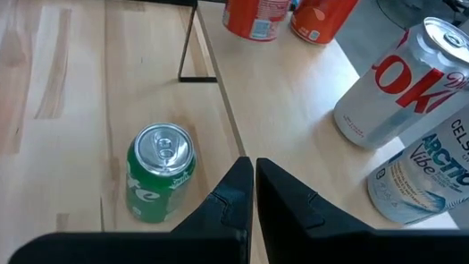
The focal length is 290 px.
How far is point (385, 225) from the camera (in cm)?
25.3
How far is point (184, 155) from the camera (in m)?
0.265
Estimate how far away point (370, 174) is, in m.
0.275
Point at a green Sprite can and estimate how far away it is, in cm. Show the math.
Pixel: (158, 174)
Opposite edges: (126, 173), (193, 173)
Size in pixels = 193 − 126 = 67 px
True size ≈ 6.0 cm
Depth = focal length × true size ÷ size in pixels = 290 × 6.0 ÷ 67 = 26.0 cm
